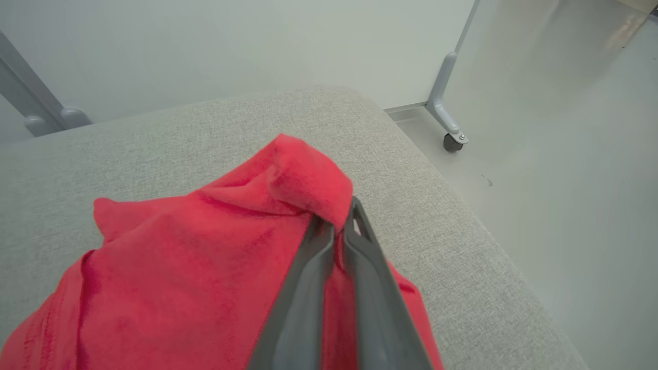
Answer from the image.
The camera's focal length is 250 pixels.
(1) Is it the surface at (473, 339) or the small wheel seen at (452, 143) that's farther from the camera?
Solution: the small wheel seen at (452, 143)
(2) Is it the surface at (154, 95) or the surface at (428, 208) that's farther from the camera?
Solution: the surface at (154, 95)
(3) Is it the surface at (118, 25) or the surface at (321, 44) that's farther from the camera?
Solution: the surface at (321, 44)
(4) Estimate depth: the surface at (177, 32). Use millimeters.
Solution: approximately 465 millimetres
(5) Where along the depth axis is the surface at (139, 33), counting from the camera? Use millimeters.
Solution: approximately 442 millimetres
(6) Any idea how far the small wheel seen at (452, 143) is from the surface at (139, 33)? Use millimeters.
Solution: approximately 785 millimetres
